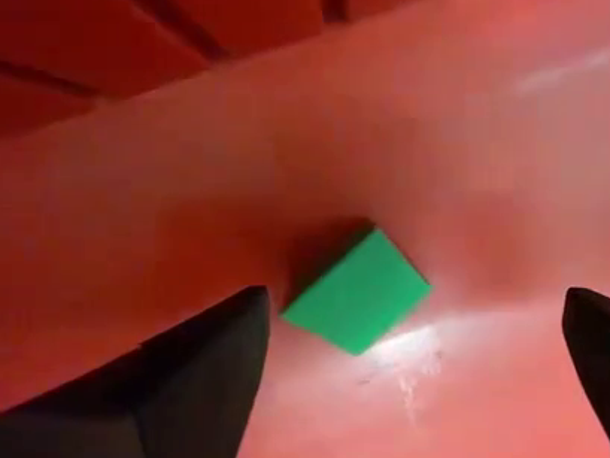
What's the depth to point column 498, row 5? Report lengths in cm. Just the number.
13.0
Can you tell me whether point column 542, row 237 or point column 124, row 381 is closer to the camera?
point column 124, row 381
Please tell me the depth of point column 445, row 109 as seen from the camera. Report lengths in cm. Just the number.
13.5
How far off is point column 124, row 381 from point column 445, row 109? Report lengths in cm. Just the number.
10.8
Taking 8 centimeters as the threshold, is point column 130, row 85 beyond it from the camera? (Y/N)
Y
